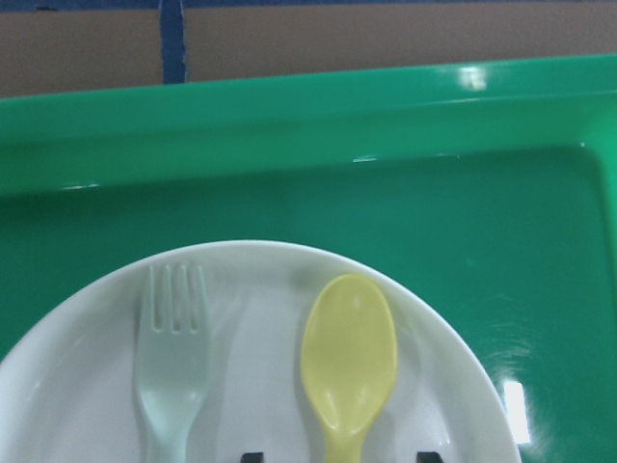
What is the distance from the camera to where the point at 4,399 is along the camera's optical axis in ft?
0.473

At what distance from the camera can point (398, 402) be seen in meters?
0.167

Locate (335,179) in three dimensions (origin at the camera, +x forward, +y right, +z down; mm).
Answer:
(175, 10, -21)

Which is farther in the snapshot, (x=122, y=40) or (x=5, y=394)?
(x=122, y=40)

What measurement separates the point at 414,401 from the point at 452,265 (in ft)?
0.177

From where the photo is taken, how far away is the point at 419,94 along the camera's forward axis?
14.7 centimetres

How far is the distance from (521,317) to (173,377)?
0.444 ft

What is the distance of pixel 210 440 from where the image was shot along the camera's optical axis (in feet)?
0.531

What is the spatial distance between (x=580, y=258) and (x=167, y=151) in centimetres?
16.6

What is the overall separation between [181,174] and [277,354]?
0.076 metres

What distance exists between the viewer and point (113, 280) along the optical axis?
15.3 centimetres

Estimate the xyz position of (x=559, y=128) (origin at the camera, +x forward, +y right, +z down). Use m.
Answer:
(0.174, 0.098, -0.041)

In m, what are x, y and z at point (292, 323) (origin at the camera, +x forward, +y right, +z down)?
(0.166, -0.006, 0.033)

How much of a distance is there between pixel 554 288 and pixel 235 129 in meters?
0.139

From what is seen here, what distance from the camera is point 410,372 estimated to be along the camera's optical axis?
16.7 centimetres

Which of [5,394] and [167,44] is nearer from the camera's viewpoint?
[5,394]

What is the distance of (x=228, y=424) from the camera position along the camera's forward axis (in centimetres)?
16.3

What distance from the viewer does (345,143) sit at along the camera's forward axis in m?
0.166

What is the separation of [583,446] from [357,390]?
0.317 ft

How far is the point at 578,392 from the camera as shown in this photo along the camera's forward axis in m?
0.178
